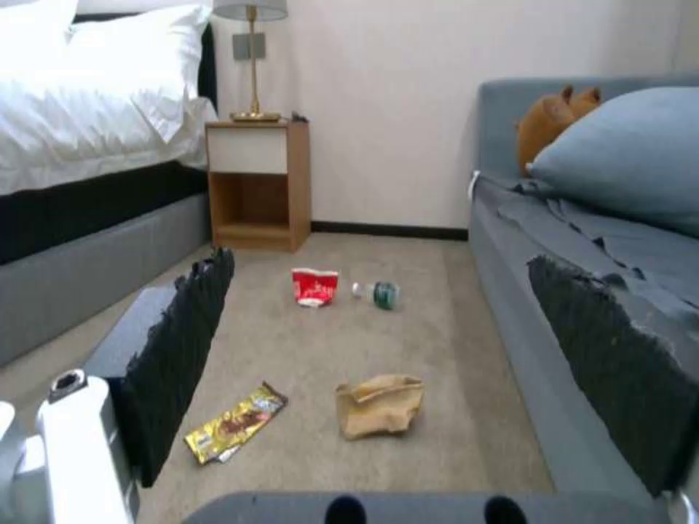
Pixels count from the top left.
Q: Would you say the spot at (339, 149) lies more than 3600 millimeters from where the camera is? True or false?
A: false
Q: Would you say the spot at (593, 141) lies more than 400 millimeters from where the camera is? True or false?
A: true
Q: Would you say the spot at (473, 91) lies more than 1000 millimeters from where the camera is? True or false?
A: true
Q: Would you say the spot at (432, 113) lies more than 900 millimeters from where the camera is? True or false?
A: true
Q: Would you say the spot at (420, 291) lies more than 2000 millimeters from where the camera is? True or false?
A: false
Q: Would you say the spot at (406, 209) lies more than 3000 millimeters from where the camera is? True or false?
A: false
